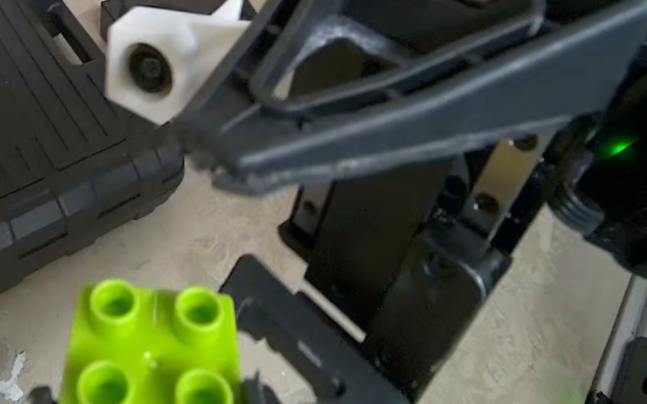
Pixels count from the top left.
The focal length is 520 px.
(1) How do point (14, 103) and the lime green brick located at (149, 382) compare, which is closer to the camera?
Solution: lime green brick located at (149, 382)
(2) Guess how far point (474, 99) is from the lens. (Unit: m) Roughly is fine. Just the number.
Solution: 0.09
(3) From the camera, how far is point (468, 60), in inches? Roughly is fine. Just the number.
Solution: 4
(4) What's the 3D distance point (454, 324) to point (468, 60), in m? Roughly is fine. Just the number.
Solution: 0.09
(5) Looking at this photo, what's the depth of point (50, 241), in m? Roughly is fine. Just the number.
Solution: 0.36
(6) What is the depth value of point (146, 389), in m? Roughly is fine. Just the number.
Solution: 0.09
